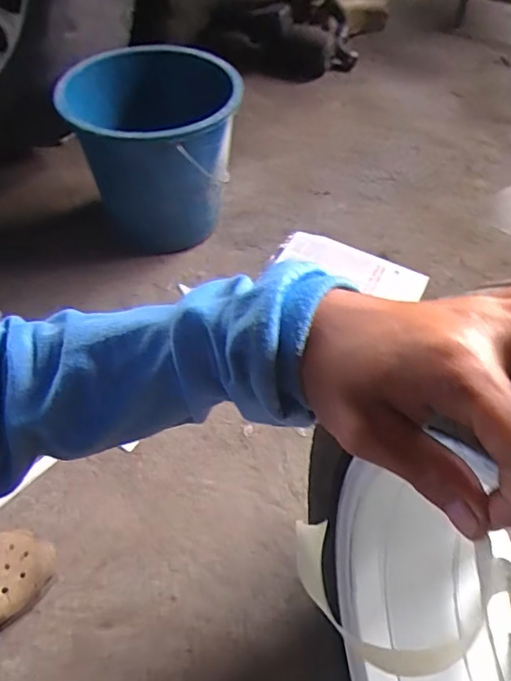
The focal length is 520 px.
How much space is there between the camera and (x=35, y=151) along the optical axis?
117.5 centimetres

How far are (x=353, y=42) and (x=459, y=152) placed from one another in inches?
25.61

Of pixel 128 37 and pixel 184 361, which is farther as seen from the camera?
pixel 128 37

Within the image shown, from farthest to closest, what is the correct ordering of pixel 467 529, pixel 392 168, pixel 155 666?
pixel 392 168
pixel 155 666
pixel 467 529

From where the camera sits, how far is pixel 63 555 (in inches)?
26.03

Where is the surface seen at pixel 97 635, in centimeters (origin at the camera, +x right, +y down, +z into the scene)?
(-18.6, 34.7, 60.9)

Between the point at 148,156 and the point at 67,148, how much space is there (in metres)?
0.47

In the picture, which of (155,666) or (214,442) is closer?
(155,666)

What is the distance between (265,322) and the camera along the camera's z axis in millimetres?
203

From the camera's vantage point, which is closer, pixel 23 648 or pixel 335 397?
pixel 335 397

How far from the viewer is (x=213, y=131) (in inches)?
32.70

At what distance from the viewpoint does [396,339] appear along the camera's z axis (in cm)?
17.9

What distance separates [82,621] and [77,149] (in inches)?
38.50

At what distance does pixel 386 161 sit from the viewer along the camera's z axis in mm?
1191

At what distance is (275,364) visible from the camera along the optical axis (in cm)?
20.7

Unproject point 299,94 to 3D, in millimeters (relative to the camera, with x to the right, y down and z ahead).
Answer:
(128, -707, 1488)

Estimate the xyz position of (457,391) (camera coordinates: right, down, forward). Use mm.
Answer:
(63, 16, 162)

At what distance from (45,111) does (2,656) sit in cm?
102.9

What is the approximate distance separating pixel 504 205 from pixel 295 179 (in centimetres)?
98.1

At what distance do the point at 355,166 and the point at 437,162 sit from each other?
0.20 m

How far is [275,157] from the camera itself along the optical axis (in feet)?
4.16

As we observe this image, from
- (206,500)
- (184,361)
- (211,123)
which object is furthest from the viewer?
(211,123)

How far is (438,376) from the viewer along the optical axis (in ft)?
0.54
